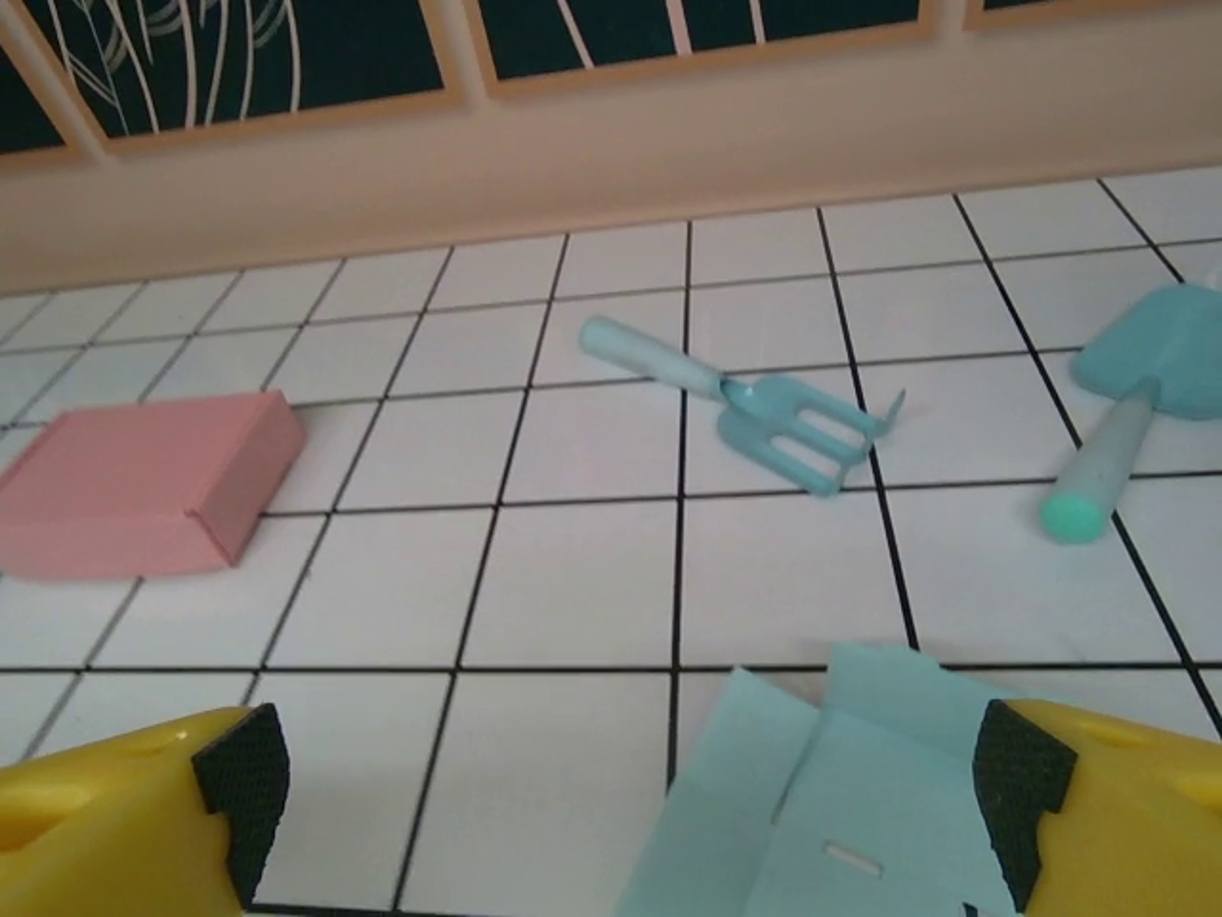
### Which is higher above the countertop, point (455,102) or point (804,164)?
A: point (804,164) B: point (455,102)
B

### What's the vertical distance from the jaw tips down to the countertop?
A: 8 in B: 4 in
A

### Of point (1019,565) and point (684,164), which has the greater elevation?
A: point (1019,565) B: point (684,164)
B

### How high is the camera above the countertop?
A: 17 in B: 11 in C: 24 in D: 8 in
B

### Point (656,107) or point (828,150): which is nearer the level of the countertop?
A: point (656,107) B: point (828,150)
B

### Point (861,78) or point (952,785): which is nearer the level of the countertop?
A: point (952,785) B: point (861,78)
A

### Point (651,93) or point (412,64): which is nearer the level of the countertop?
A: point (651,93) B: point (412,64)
A

